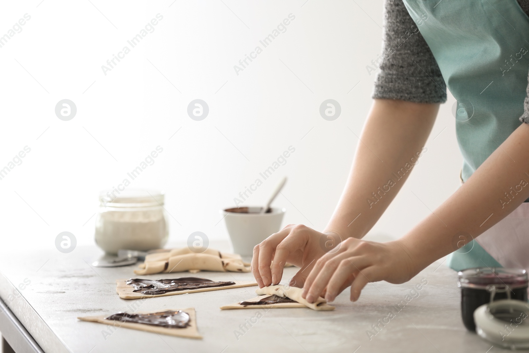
Q1. Is the camera more than 300 cm away from the jar lid at (132, 198)?
(A) No
(B) Yes
A1. A

Q2. How far does the spoon in bowl at (273, 195) sit from the dark chocolate in bowl at (245, 210)?
(A) 44.3 cm
(B) 5.2 cm
(C) 21.6 cm
(D) 10.6 cm
A2. B

Q3. What's the distance to point (467, 134) from the camera position?
(A) 95.8 cm
(B) 26.6 cm
(C) 50.5 cm
A3. A

Q4. the depth at the dark chocolate in bowl at (245, 210)?
(A) 114.5 cm
(B) 72.9 cm
A4. A

Q5. How far from the jar lid at (132, 198) is the white ceramic bowl at (251, 226)?
(A) 18.4 cm
(B) 71.7 cm
(C) 36.3 cm
A5. A

Q6. Depth reading at the glass jar at (131, 220)?
(A) 109.1 cm
(B) 316.5 cm
(C) 64.0 cm
(D) 185.8 cm
A6. A

